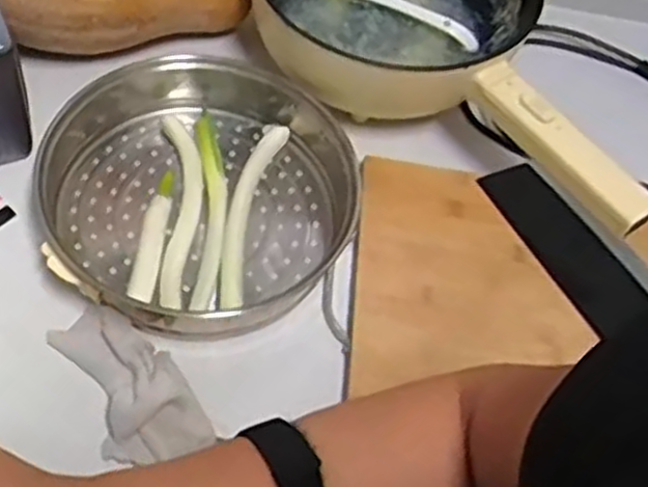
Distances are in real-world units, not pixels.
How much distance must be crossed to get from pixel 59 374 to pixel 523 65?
24.67 inches

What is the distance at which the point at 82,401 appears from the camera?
1.986 ft

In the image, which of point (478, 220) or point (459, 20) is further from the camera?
point (459, 20)

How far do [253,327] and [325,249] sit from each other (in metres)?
0.111

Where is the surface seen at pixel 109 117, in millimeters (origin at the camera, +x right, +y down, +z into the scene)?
(-214, -126, 760)

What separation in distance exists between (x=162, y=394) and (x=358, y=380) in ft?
0.521

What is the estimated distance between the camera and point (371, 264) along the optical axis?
68.3 centimetres

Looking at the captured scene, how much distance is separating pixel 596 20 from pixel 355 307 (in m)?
0.493

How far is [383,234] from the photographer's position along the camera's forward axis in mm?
697

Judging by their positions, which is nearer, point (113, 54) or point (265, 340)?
point (265, 340)

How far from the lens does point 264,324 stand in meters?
0.649

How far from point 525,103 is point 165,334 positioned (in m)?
0.363

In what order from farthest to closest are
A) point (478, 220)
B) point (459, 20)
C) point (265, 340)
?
point (459, 20)
point (478, 220)
point (265, 340)

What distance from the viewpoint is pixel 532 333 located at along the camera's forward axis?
26.54 inches

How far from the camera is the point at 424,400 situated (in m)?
0.391

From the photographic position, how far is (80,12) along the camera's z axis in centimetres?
70.1

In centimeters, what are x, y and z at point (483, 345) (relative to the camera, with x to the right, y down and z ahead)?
(12.4, 8.0, 66.2)

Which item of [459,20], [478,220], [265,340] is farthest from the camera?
[459,20]

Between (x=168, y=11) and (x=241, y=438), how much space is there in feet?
1.663

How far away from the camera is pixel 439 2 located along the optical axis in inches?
32.81

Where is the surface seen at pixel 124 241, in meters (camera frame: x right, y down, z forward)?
(-0.177, -0.002, 0.683)

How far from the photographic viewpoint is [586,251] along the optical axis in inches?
30.30

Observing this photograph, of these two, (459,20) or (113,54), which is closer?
(113,54)
